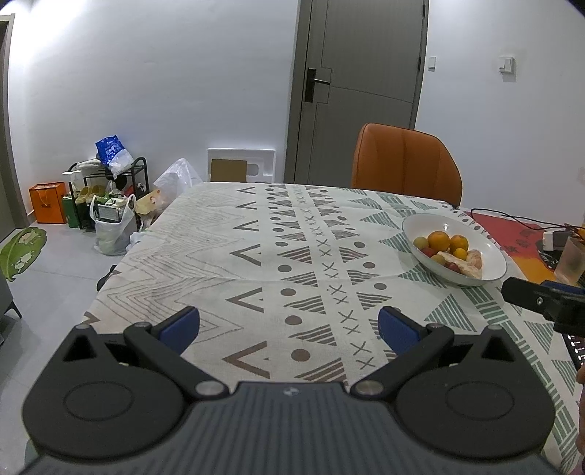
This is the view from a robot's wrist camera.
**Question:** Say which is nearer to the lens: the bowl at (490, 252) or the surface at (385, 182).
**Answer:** the bowl at (490, 252)

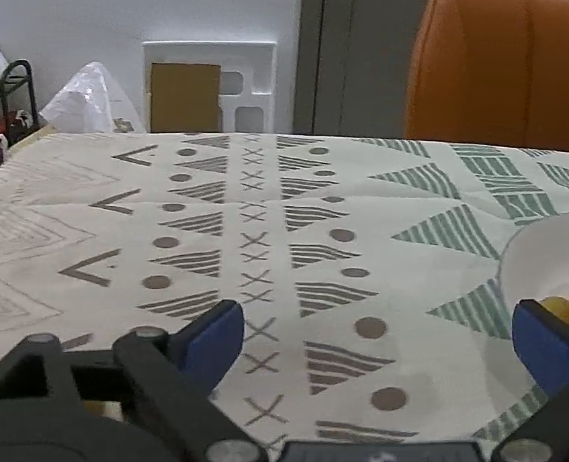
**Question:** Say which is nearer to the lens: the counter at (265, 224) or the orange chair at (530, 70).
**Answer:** the counter

